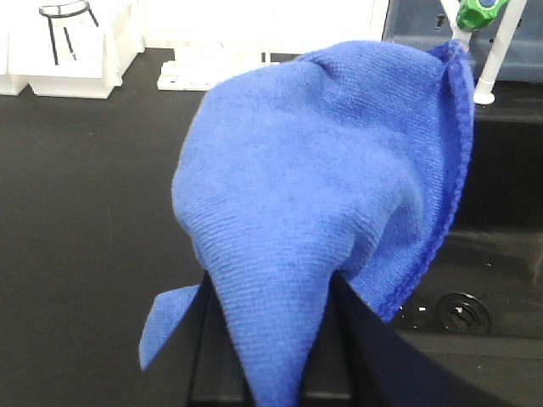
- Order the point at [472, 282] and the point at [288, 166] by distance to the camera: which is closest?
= point at [288, 166]
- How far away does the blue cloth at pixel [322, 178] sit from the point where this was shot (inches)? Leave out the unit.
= 4.4
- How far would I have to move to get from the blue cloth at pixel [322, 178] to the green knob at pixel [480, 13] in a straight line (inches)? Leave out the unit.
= 16.9
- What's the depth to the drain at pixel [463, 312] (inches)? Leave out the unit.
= 28.8
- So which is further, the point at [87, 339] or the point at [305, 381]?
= point at [87, 339]
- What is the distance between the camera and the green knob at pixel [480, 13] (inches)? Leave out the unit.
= 17.4
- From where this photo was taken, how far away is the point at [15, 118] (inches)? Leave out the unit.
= 26.6
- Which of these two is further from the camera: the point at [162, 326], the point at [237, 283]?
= point at [162, 326]
